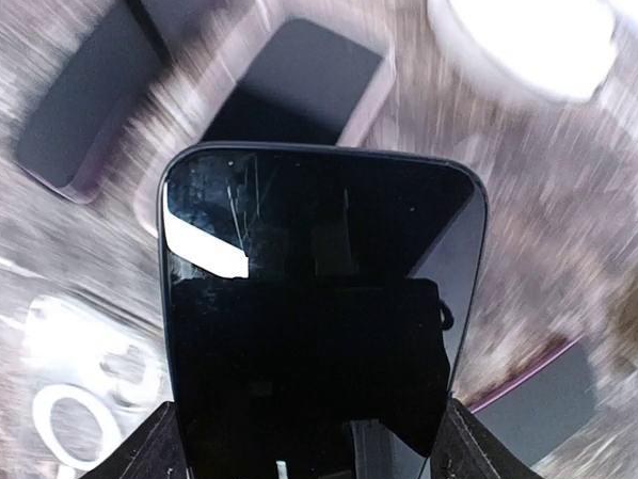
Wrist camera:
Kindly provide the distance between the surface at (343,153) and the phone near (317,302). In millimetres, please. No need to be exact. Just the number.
33
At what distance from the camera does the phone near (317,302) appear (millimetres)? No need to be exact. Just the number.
80
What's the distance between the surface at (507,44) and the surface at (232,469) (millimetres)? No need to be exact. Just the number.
254
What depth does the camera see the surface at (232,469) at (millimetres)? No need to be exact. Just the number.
85
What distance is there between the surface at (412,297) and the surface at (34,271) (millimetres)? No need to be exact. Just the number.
198
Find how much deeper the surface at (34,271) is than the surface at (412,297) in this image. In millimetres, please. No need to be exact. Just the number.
81
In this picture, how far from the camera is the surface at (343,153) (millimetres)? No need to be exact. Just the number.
74
